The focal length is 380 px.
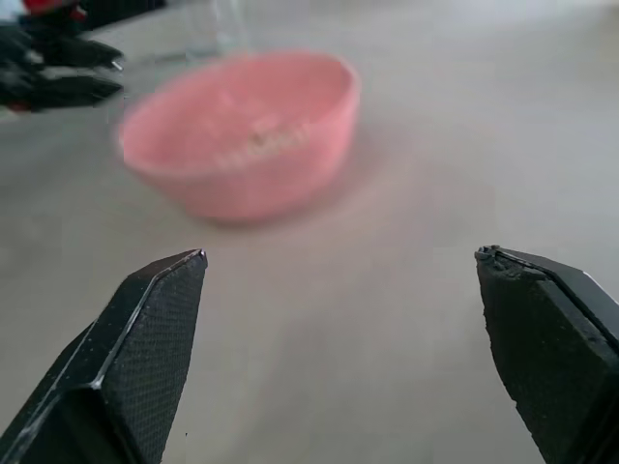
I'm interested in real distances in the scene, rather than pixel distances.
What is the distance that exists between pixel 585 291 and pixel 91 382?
0.273 feet

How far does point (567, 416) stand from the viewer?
2.51 inches

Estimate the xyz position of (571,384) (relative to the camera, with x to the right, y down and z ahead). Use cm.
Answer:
(4.4, 2.5, 6.3)

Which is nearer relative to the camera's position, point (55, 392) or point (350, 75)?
point (55, 392)

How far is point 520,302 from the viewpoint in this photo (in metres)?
0.077

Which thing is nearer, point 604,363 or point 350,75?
point 604,363

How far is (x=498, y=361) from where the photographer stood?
8.7cm

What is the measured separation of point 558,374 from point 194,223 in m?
0.206

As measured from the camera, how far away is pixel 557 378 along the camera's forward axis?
66 mm

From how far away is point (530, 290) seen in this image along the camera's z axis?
0.243 ft

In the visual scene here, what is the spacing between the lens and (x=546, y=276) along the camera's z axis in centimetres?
7.4

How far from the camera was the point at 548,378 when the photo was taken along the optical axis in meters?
0.068

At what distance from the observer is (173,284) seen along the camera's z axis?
0.079 metres

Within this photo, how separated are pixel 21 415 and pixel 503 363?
89 mm

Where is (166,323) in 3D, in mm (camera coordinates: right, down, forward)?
(-26, 18, 74)

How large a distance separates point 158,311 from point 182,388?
0.070 ft

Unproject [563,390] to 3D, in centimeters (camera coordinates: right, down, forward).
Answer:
(4.4, 2.7, 6.5)

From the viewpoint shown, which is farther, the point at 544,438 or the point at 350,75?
the point at 350,75

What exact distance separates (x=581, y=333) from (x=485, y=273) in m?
0.033

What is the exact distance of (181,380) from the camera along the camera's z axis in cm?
8.0
